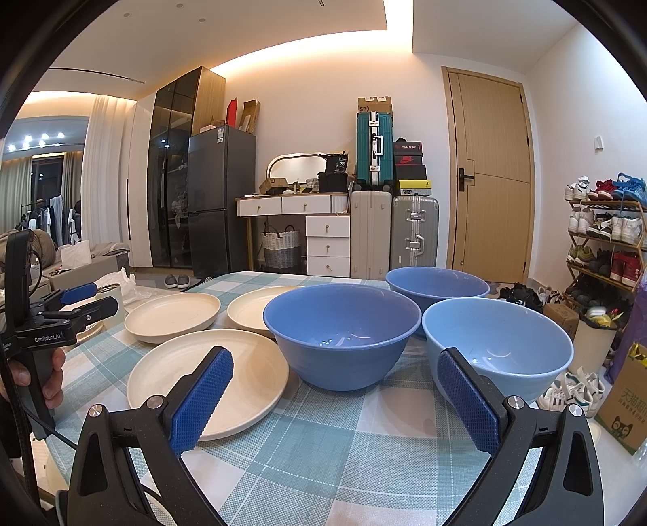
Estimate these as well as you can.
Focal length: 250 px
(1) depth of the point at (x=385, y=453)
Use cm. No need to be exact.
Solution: 19 centimetres
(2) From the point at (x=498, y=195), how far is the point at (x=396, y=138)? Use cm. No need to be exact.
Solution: 120 centimetres
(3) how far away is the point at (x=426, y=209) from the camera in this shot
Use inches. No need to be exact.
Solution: 71 inches
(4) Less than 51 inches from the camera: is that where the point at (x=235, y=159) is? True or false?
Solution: false
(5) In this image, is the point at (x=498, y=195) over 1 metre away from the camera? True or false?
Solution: true
